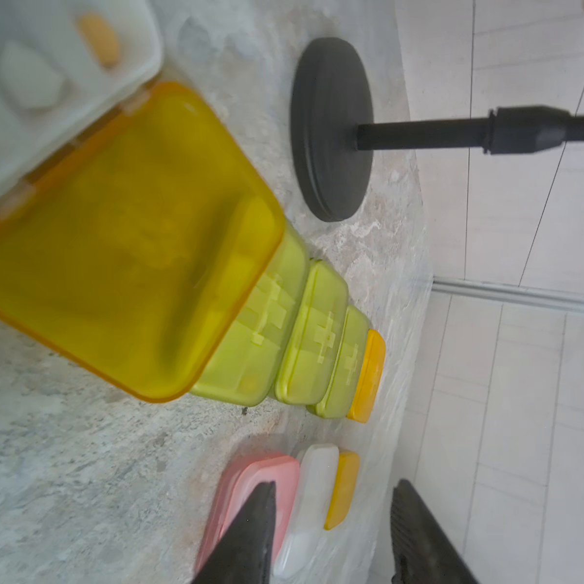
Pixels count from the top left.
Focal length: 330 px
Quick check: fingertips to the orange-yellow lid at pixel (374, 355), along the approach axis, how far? 0.231 m
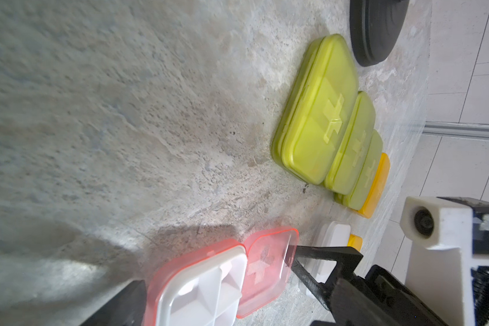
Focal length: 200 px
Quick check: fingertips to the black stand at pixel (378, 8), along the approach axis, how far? 0.152 m
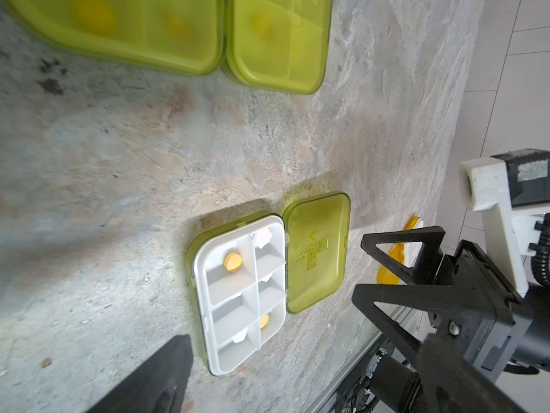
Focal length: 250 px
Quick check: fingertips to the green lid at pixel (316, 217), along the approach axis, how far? 0.121 m
